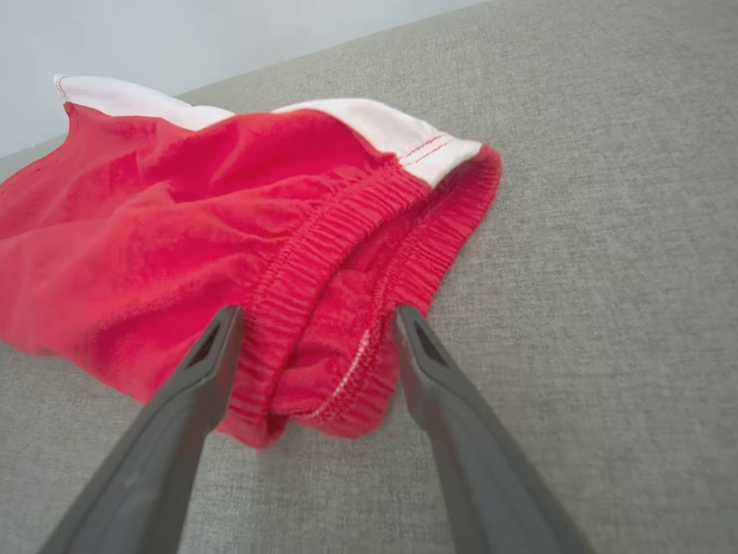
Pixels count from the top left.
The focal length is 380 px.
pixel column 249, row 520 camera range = 102mm
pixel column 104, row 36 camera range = 389mm
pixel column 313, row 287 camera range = 106mm
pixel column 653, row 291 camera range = 109mm
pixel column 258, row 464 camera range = 108mm
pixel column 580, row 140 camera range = 143mm
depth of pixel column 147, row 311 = 114mm
